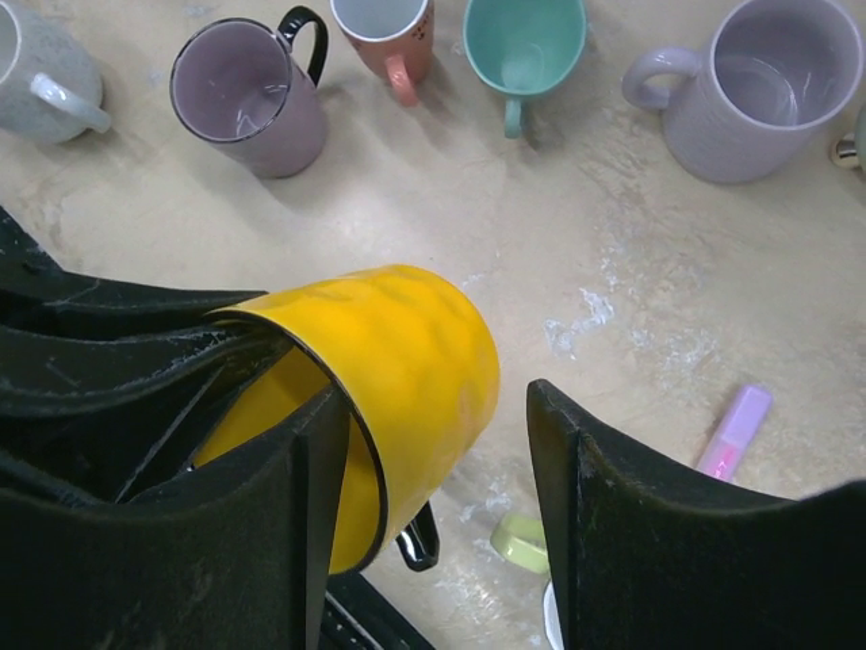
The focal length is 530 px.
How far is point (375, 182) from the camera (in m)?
0.438
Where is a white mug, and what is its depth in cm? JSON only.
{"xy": [49, 77], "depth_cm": 40.0}
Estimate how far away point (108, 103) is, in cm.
47.1
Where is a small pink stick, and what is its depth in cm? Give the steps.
Position in the image: (744, 419)
Endpoints: (721, 424), (750, 441)
Apparent size = √((750 - 721)² + (441 - 424)²) = 34 px
True size ≈ 2.3 cm
Distance from the camera = focal length × true size / apparent size = 530 × 2.3 / 34 = 35.9 cm
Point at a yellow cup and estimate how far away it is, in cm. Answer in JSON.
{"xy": [395, 335], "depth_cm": 16.0}
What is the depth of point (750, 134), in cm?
33.3
